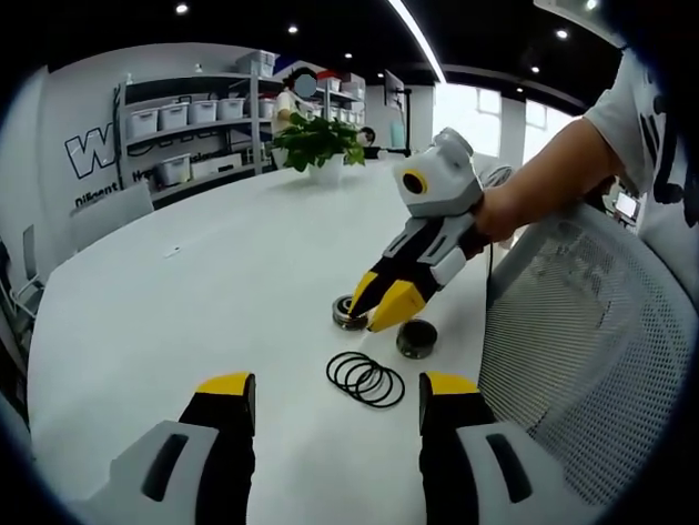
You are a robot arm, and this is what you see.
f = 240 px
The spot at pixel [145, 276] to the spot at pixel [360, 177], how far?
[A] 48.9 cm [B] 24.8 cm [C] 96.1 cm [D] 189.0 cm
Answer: [C]
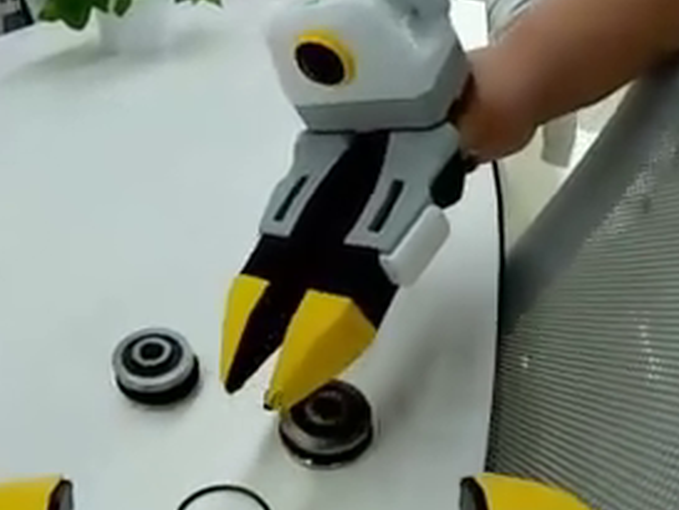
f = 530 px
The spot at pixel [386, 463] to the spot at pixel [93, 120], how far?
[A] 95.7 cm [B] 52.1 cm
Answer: [B]
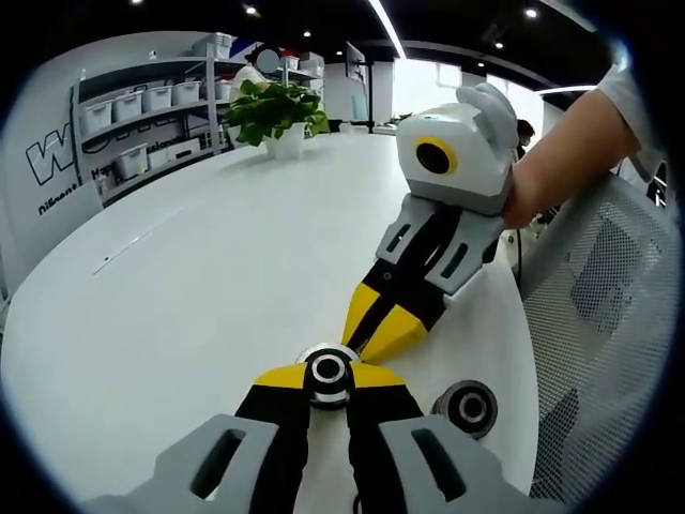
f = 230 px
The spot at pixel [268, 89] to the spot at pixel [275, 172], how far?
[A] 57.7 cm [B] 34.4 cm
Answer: [B]
